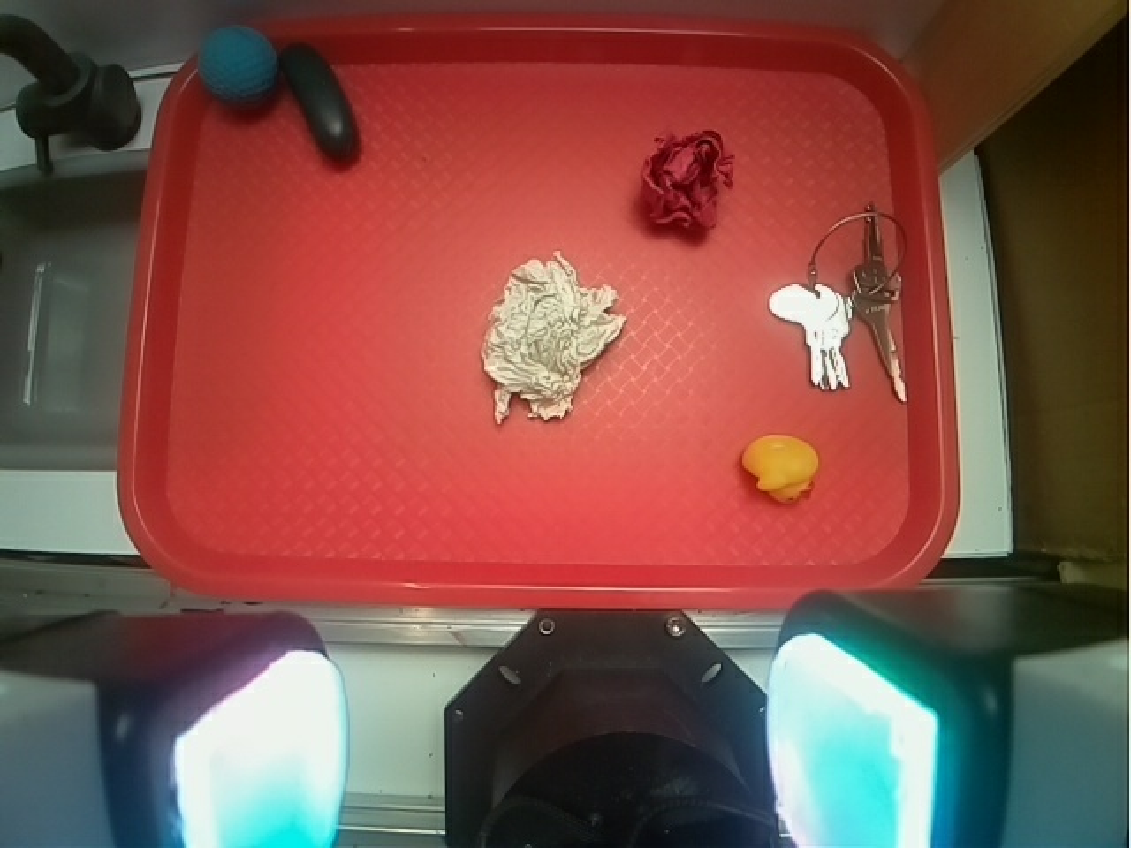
Operator: teleop here, will the plastic pickle fit between the pads at 4 centimeters open?
Robot: Yes
Operator: Say the depth of the tray. Answer in a sentence.
Robot: It's about 28.3 centimeters away.
Operator: In the actual world, the ball at x=239, y=64 is how far from the tray at x=531, y=575? Tell me briefly.
Robot: Somewhere around 30.1 centimeters.
